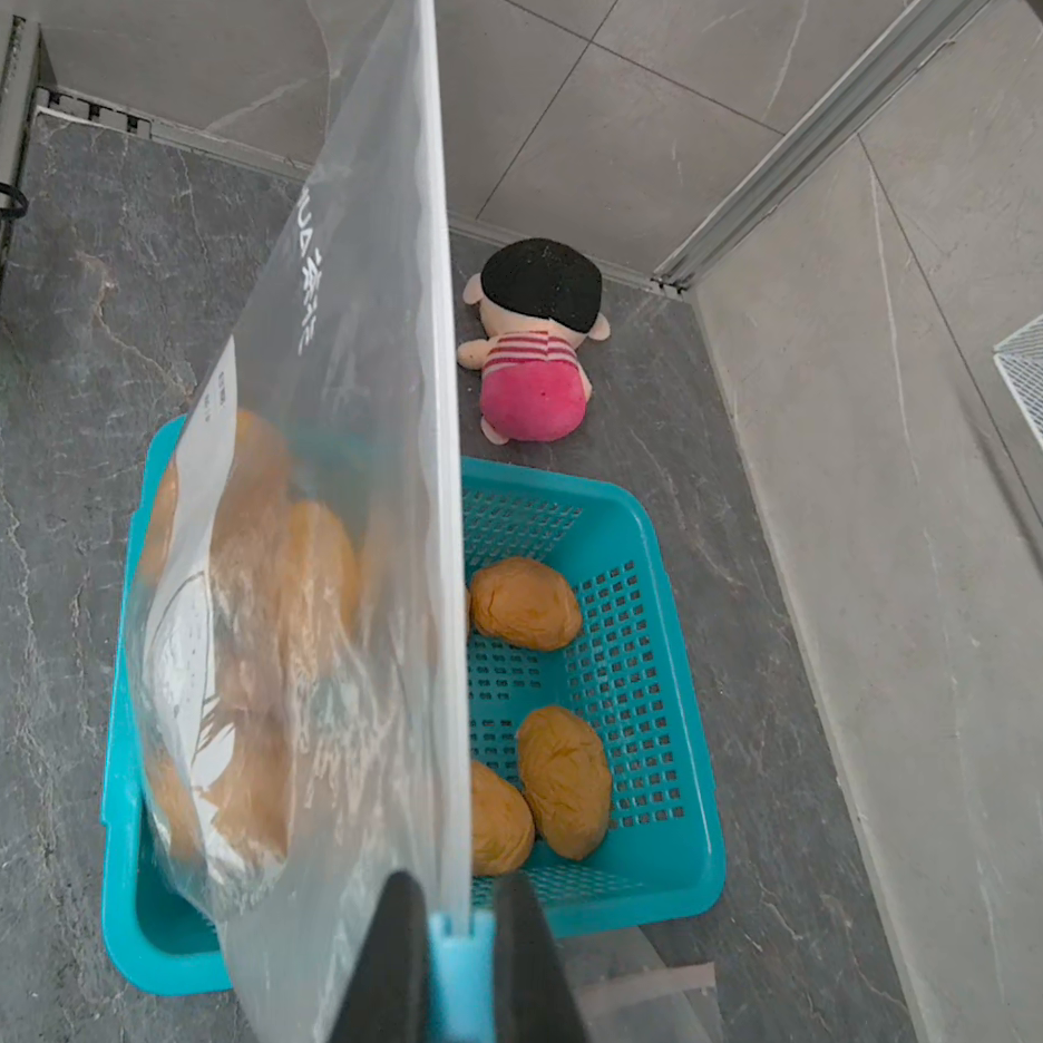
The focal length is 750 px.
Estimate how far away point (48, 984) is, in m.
0.37
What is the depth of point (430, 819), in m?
0.09
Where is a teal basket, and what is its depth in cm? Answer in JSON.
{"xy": [566, 520], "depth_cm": 55.6}
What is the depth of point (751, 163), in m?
0.84
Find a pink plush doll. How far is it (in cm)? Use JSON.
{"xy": [537, 283], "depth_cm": 66.1}
